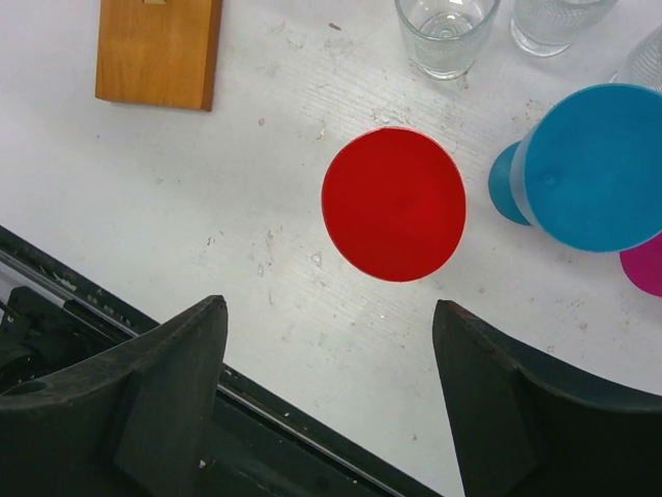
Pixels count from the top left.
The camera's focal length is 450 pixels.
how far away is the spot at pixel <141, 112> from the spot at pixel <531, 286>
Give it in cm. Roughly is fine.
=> 42 centimetres.
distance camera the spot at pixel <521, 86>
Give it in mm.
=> 377 millimetres.
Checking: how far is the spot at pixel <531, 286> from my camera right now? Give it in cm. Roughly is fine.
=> 39 centimetres.
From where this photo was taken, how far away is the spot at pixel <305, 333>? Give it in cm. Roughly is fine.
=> 45 centimetres.
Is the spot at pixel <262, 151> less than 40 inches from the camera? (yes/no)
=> Yes.
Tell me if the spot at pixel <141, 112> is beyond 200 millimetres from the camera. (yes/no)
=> Yes.
